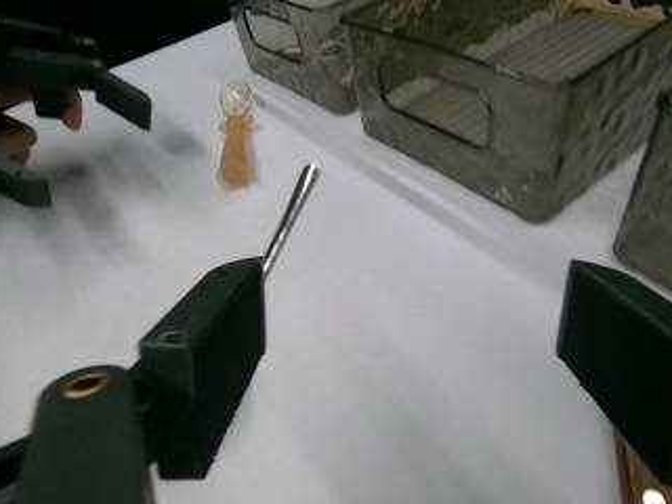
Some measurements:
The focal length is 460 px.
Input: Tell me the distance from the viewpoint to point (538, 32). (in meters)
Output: 0.374m
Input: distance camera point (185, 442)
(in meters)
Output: 0.070m
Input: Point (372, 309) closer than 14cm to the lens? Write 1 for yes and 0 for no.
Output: 0
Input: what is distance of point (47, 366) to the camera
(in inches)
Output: 9.2in
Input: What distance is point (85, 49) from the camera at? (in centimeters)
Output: 31.1cm
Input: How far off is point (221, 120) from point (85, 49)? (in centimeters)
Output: 10.2cm
